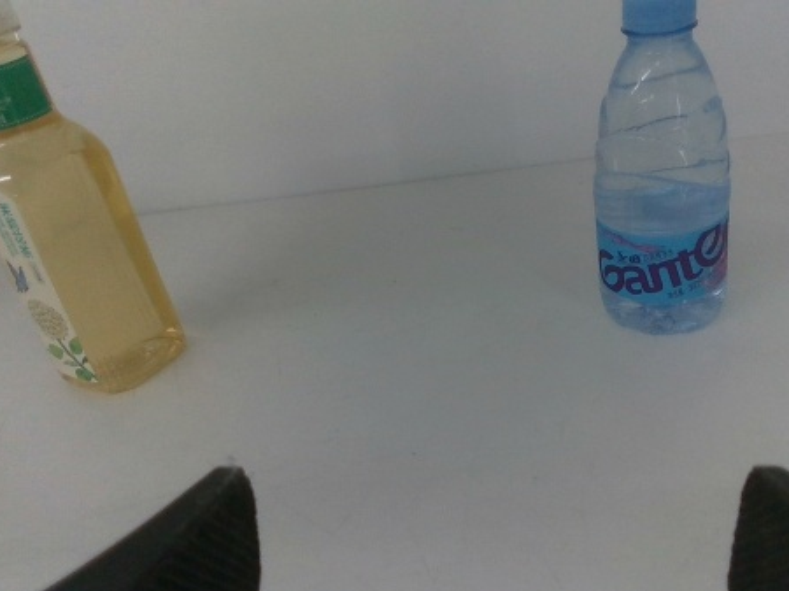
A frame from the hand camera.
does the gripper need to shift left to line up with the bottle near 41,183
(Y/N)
Y
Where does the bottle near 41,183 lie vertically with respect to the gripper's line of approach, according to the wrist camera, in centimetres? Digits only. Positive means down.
-0.3
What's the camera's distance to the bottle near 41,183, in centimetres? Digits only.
37.5
